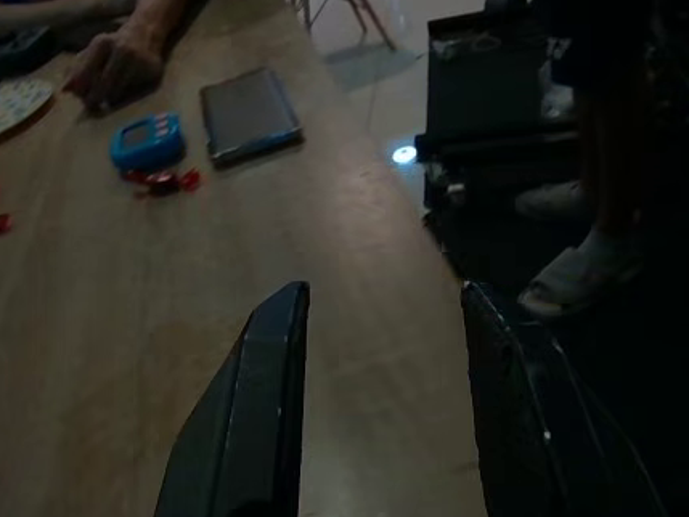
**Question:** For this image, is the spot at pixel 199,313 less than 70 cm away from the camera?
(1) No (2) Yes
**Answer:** 2

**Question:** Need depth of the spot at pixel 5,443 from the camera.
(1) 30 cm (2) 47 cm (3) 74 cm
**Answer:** 1

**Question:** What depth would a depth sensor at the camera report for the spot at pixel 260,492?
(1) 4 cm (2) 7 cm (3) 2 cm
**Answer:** 2

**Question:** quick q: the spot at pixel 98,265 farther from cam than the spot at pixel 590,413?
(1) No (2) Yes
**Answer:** 2

